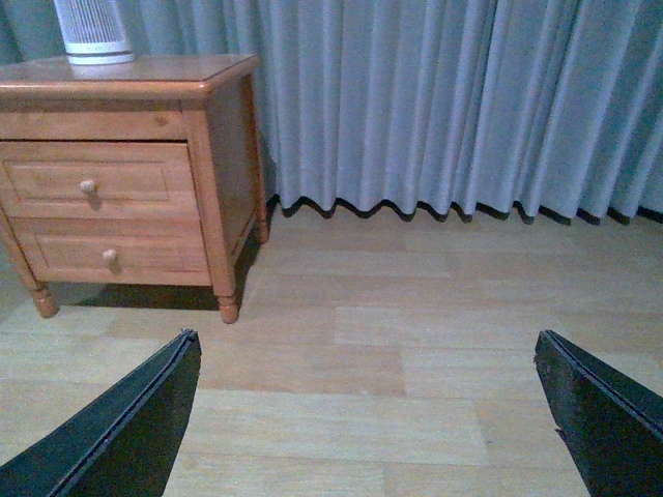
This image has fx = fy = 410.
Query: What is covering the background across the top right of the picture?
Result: It is a pleated, pale blue-grey curtain.
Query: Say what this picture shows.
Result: It shows a wooden chest of drawers on a pale wood floor in front of a blue-grey curtain, with your two dark gripper fingers at the lower edges.
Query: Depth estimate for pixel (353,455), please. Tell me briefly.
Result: The depth is 64.4 cm.
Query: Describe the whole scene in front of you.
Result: A brown wooden chest with round knobs stands on the left, with a white ribbed object on top of it. Behind it hangs a pale blue-grey curtain, and the light wood floor in the middle is clear. Your dark, mesh-textured gripper fingers reach in from the lower left and lower right.
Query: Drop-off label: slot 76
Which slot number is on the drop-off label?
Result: Slot 76
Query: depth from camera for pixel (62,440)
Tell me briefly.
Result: Looks like 6.5 cm.
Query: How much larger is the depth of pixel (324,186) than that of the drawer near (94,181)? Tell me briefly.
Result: Estimated 47.0 cm.
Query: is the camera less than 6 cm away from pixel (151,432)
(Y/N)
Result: N
